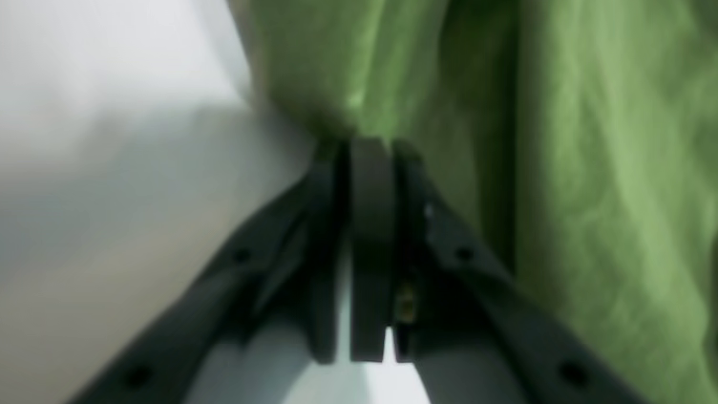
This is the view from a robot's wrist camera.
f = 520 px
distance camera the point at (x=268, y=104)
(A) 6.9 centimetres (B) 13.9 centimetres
B
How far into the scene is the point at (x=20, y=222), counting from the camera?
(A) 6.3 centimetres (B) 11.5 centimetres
B
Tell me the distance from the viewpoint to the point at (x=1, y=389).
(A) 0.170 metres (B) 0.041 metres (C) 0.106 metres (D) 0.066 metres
C
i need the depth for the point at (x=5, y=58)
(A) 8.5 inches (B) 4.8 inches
B
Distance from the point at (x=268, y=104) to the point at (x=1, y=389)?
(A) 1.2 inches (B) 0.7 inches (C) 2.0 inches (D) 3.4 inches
D
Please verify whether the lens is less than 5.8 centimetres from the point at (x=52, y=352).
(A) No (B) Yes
A
